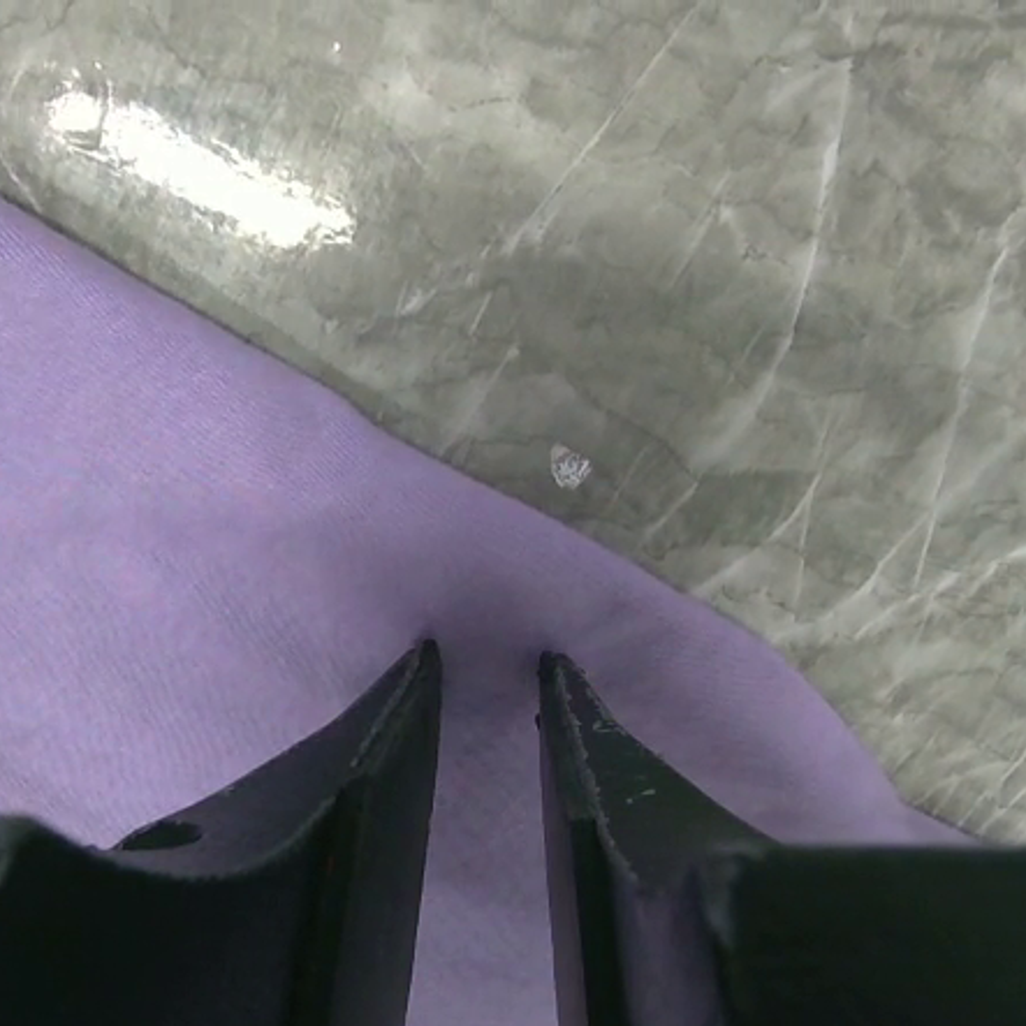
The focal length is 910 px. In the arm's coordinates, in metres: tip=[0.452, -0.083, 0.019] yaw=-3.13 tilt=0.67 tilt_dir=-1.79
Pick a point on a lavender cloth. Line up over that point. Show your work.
Lavender cloth: at (100, 554)
Where the gripper would land: (480, 655)
Error right in the picture ≈ -0.060 m
Error up in the picture ≈ 0.020 m
Picture right, in the arm's axes = (cos(yaw), sin(yaw)) = (cos(-3.13), sin(-3.13)) = (-1.000, -0.012)
Picture up, in the arm's axes = (-sin(yaw), cos(yaw)) = (0.012, -1.000)
Move = error right × picture right + error up × picture up = -0.060 × (-1.000, -0.012) + 0.020 × (0.012, -1.000) = (0.060, -0.019) m
Goal = tip + move = (0.452, -0.083) + (0.060, -0.019) = (0.512, -0.102) m
Length of the move = √(0.060² + (-0.019)²) = 0.063 m
Lined up already (within 0.02 m)? 0.063 ≥ 0.02, so no
